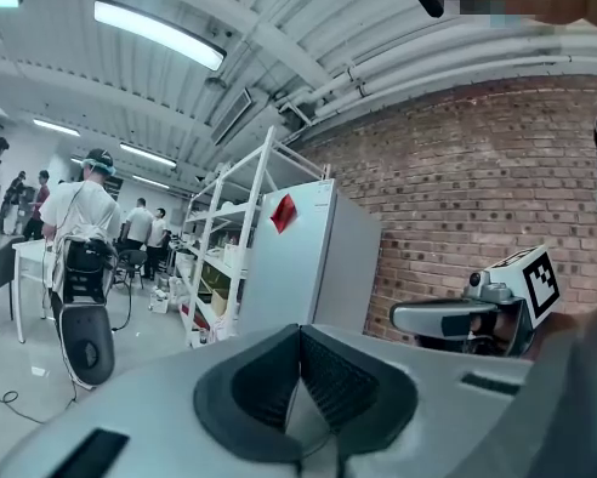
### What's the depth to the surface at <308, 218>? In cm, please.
74.9 cm.

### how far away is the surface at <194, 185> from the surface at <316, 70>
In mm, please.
4450 mm.

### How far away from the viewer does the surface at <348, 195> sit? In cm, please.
138.3 cm.

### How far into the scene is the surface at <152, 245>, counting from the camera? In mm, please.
3015 mm.

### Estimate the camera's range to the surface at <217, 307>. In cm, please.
128.6 cm.

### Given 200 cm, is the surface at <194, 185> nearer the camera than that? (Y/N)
N.

